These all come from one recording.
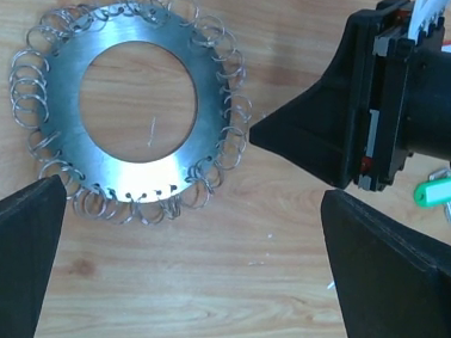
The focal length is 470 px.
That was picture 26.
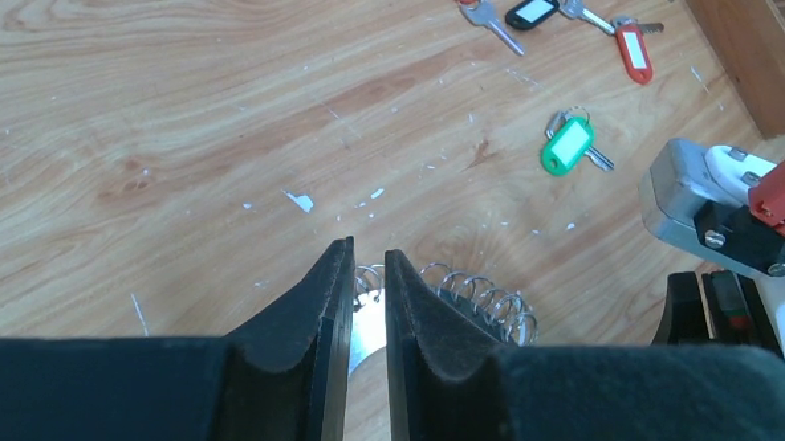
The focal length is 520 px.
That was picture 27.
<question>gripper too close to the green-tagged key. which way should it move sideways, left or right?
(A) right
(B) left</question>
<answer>B</answer>
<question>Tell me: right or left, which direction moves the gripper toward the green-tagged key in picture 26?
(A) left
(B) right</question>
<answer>B</answer>
